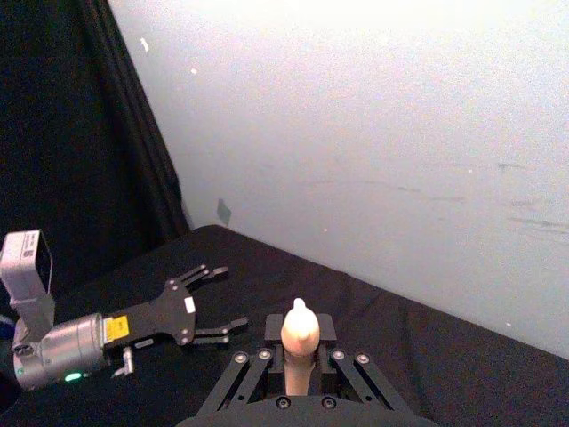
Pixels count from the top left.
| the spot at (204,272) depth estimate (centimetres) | 42.7 |
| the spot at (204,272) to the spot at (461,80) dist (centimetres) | 35.5 |
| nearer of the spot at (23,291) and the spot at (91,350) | spot at (23,291) |
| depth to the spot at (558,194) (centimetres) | 33.4 |
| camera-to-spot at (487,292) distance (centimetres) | 43.3 |
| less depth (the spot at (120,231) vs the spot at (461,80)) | spot at (461,80) |
